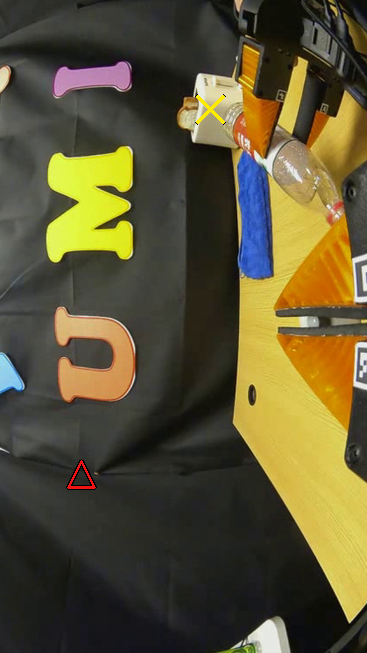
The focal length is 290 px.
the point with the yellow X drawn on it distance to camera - 20.0 inches.
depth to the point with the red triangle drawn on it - 32.1 inches.
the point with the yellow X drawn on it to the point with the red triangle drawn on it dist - 46.0 inches.
